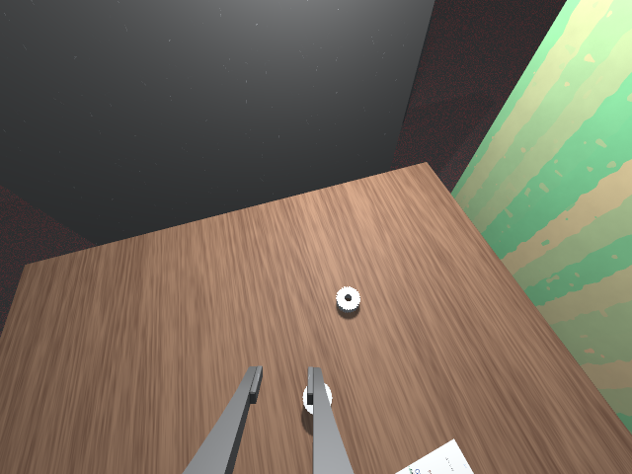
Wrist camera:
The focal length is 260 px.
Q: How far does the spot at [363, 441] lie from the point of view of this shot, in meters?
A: 0.332 meters.
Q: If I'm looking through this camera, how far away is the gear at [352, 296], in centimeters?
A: 41.2 centimeters.
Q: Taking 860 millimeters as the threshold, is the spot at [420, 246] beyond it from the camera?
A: No.
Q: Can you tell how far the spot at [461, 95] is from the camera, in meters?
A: 2.248 meters.
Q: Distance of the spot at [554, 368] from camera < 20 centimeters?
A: No.
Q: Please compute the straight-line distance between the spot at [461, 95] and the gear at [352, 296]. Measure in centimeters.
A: 256.9 centimeters.
